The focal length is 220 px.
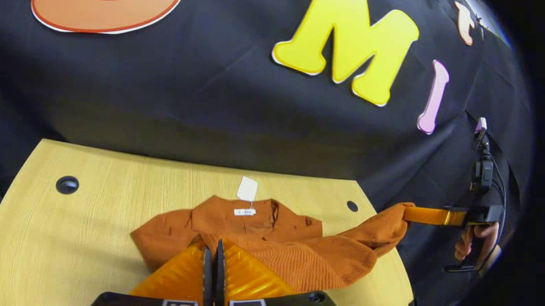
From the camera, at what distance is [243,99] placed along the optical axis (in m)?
0.394

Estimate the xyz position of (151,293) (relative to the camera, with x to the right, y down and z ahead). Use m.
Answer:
(-0.049, 0.073, 0.067)

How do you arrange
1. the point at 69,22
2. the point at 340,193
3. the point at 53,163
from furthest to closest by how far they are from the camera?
the point at 340,193 > the point at 53,163 > the point at 69,22

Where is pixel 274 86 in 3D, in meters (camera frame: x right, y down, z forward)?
(0.008, -0.140, 0.391)

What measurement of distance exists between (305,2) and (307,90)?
19.8cm

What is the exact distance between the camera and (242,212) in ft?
1.487

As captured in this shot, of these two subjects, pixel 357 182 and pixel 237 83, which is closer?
pixel 237 83

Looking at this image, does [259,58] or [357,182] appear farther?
[357,182]

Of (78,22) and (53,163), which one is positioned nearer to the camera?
(78,22)

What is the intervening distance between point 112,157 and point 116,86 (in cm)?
20.9

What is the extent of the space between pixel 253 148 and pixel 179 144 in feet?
0.561

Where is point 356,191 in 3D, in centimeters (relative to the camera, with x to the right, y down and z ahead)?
(31.0, 15.4, 74.2)

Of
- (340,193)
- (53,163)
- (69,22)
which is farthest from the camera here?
(340,193)

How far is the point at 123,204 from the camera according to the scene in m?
0.333

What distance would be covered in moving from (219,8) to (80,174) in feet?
1.496

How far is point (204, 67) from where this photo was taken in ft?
1.066

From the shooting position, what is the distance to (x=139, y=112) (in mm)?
346

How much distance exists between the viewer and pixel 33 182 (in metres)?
0.236

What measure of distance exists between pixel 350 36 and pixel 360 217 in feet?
1.864

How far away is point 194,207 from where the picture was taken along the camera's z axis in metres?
0.402

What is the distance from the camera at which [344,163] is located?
65.8 cm

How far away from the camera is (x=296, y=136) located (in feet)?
1.686

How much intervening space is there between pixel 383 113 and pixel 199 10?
1.643 feet
